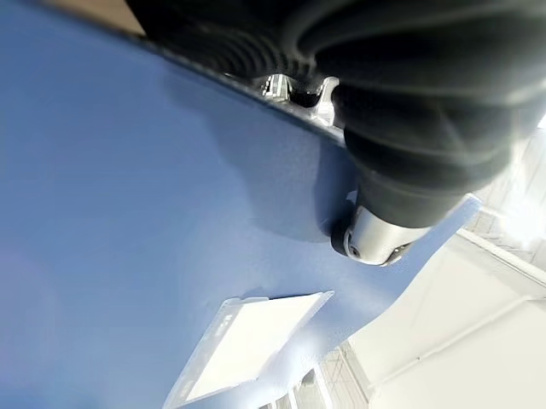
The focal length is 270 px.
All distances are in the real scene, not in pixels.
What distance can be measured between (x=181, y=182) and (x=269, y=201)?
3.6 centimetres

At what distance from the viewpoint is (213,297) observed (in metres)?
0.138

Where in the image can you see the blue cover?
(129,222)

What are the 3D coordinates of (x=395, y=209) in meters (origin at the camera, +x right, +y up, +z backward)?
(0.037, 0.004, -0.086)

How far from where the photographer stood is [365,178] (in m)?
0.086

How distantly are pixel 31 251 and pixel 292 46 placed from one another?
0.319 feet

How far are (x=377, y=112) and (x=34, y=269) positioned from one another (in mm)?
115

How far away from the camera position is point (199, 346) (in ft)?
0.523

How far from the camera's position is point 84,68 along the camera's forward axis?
6.1cm

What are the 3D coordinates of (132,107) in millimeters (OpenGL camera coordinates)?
(-38, 29, -70)

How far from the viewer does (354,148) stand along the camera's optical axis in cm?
8.1

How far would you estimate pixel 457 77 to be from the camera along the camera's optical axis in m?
0.046

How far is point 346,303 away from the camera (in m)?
0.186

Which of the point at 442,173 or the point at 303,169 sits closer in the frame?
the point at 442,173

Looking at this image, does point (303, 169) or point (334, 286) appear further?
point (334, 286)

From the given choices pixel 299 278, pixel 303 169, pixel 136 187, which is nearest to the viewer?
pixel 136 187

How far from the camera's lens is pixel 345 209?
0.128 meters

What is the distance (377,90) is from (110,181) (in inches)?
3.02
